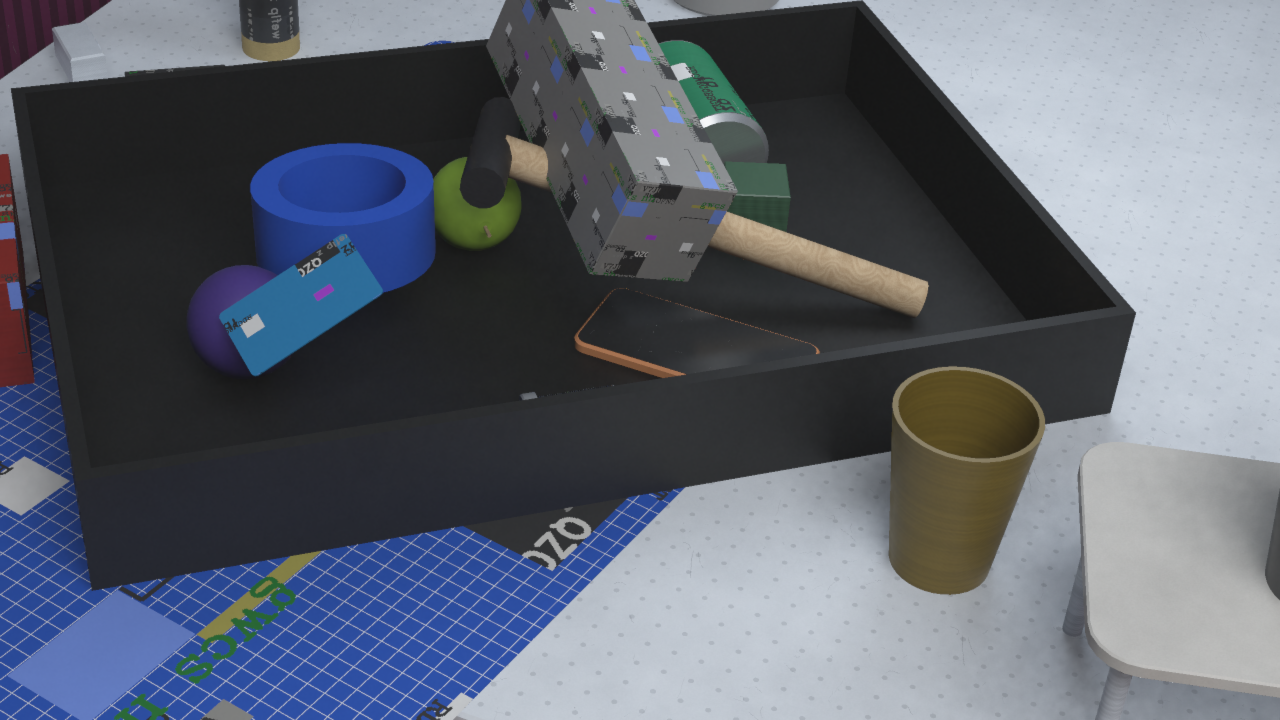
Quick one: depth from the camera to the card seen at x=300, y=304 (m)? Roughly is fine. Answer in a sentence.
The picture puts the card seen at x=300, y=304 at a depth of 1.1 metres.

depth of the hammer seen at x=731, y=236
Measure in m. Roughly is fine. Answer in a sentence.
The hammer seen at x=731, y=236 lies at roughly 1.2 metres from the camera.

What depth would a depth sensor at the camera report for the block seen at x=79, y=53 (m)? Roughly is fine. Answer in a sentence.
From the viewpoint of this photo, the block seen at x=79, y=53 is 1.4 metres away.

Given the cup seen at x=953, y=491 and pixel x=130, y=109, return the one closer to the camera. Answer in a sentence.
Of the cup seen at x=953, y=491 and pixel x=130, y=109, the shallower in depth is the cup seen at x=953, y=491.

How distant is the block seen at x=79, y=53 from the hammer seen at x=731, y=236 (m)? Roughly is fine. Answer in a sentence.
The direct distance between the hammer seen at x=731, y=236 and the block seen at x=79, y=53 works out to 0.5 metres.

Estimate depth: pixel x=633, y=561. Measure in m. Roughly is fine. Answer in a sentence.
The distance from the camera to pixel x=633, y=561 comes out to 1.1 metres.

